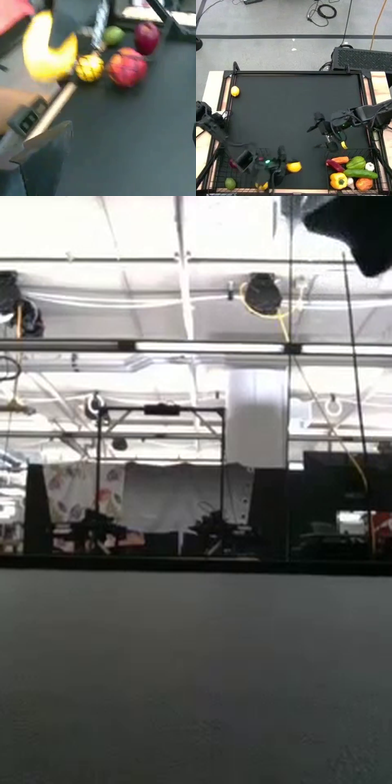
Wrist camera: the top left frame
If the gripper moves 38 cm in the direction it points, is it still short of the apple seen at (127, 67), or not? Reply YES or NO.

NO

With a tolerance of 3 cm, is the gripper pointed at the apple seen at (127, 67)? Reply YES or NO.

YES

